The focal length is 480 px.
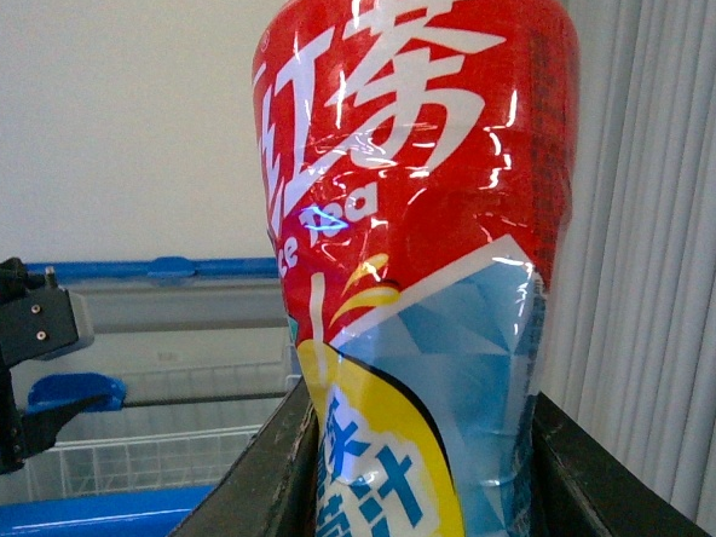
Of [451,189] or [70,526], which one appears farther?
[70,526]

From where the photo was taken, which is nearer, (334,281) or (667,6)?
(334,281)

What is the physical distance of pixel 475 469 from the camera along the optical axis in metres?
0.065

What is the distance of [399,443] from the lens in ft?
0.213

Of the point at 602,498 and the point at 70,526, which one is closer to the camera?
the point at 602,498

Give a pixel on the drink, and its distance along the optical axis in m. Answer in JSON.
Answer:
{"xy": [417, 220], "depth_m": 0.066}

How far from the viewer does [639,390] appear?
0.599 m

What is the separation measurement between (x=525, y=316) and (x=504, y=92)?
32 mm

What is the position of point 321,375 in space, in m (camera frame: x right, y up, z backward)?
(-0.005, -0.016, -0.072)

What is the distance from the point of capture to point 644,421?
0.590 metres

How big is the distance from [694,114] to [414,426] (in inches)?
23.45

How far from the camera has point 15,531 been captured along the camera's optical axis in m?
0.359

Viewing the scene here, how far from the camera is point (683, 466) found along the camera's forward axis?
1.738 ft

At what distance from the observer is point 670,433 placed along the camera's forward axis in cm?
54.8

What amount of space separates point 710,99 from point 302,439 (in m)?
0.595

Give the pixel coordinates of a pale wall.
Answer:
(126, 113)

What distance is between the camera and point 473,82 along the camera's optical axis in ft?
0.222

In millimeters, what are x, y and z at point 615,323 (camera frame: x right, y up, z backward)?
(350, -75, -644)
